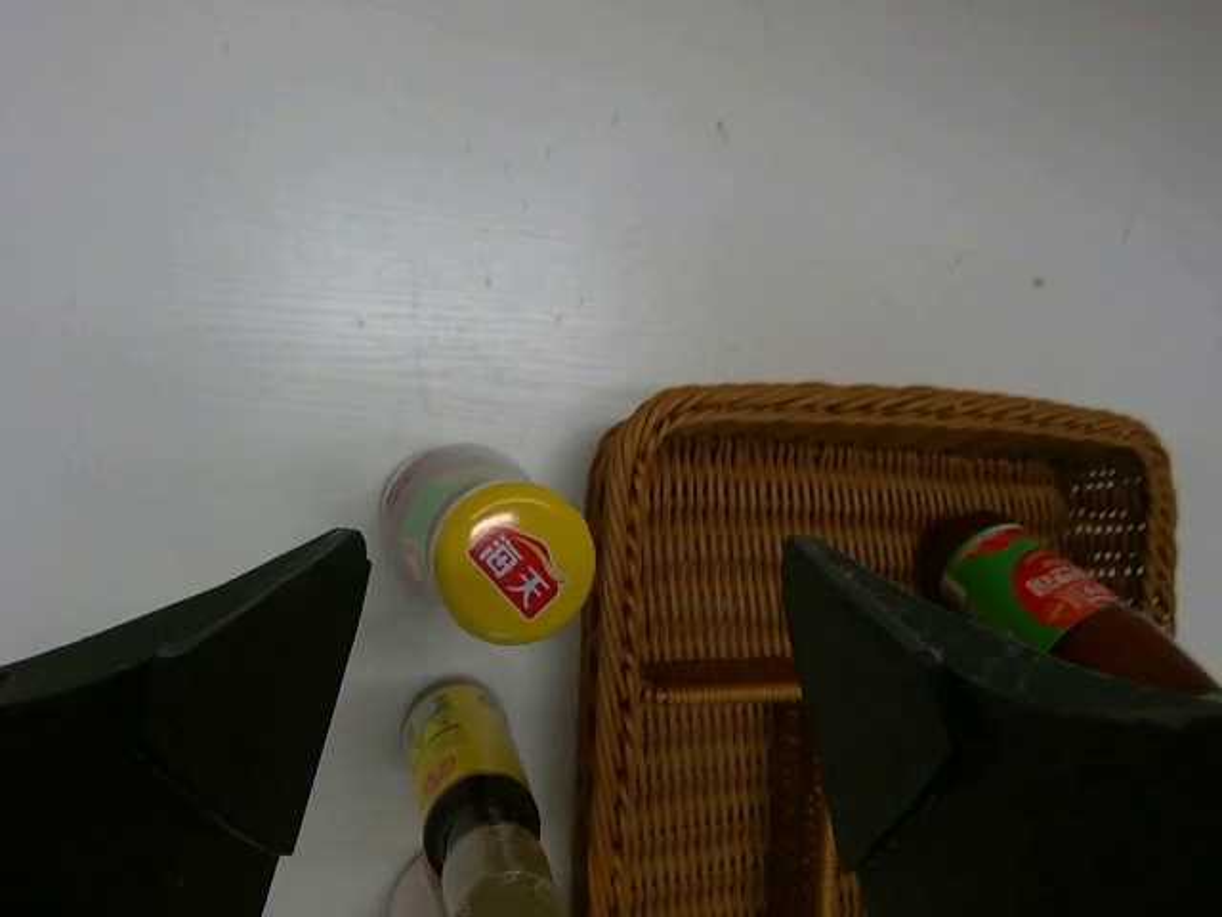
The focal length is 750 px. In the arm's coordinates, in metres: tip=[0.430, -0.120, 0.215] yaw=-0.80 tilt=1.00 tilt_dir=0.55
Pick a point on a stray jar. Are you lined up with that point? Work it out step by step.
Stray jar: at (489, 539)
Going straight down, the gripper lands at: (566, 549)
Offset right in the picture ≈ -0.016 m
Offset up in the picture ≈ 0.002 m
Picture right, in the arm's axes = (cos(yaw), sin(yaw)) = (cos(-0.80), sin(-0.80)) = (0.697, -0.717)
Picture up, in the arm's axes = (-sin(yaw), cos(yaw)) = (0.717, 0.697)
Move = offset right × picture right + offset up × picture up = -0.016 × (0.697, -0.717) + 0.002 × (0.717, 0.697) = (-0.010, 0.013) m
New position = tip + move = (0.430, -0.120) + (-0.010, 0.013) = (0.420, -0.107) m
Length of the move = √((-0.010)² + 0.013²) = 0.016 m
Lined up (within 0.02 m)? 0.016 < 0.02, so yes
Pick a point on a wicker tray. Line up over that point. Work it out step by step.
Wicker tray: at (701, 816)
Going straight down, the gripper lands at: (566, 549)
Offset right in the picture ≈ 0.121 m
Offset up in the picture ≈ -0.135 m
Picture right, in the arm's axes = (cos(yaw), sin(yaw)) = (cos(-0.80), sin(-0.80)) = (0.697, -0.717)
Picture up, in the arm's axes = (-sin(yaw), cos(yaw)) = (0.717, 0.697)
Move = offset right × picture right + offset up × picture up = 0.121 × (0.697, -0.717) + (-0.135) × (0.717, 0.697) = (-0.012, -0.181) m
New position = tip + move = (0.430, -0.120) + (-0.012, -0.181) = (0.418, -0.301) m
Length of the move = √((-0.012)² + (-0.181)²) = 0.181 m
Lined up before moving (within 0.02 m)? 0.181 ≥ 0.02, so no
